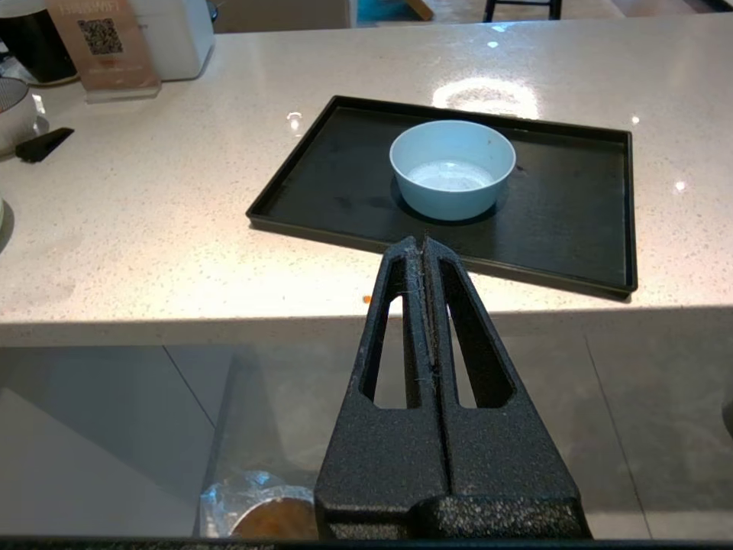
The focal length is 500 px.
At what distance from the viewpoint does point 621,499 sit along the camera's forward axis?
1.044 metres

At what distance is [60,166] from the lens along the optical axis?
0.576 m

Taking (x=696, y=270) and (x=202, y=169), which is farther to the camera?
(x=202, y=169)

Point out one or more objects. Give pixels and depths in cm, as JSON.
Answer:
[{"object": "dish", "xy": [453, 168], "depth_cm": 53.1}, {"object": "black tray", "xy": [575, 214], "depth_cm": 47.8}, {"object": "trash bin", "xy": [254, 507], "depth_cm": 80.7}]

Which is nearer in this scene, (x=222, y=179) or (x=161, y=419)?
(x=222, y=179)

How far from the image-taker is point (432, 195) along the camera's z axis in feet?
1.485

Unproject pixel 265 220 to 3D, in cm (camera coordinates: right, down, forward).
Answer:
(-9.7, -5.2, 47.5)

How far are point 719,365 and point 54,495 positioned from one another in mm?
1459

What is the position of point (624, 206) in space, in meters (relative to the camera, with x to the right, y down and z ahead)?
(0.255, -0.067, 0.480)

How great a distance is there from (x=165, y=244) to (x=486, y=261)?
30.5 centimetres

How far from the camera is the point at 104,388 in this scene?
0.692m

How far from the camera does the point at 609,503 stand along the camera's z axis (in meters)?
1.041

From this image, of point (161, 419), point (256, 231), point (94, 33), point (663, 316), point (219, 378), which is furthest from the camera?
point (219, 378)

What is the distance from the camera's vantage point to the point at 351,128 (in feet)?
1.952

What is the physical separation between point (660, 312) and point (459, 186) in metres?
0.222

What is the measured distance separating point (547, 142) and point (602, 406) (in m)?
0.872

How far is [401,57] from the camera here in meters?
0.733

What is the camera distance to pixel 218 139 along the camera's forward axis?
60.1 cm
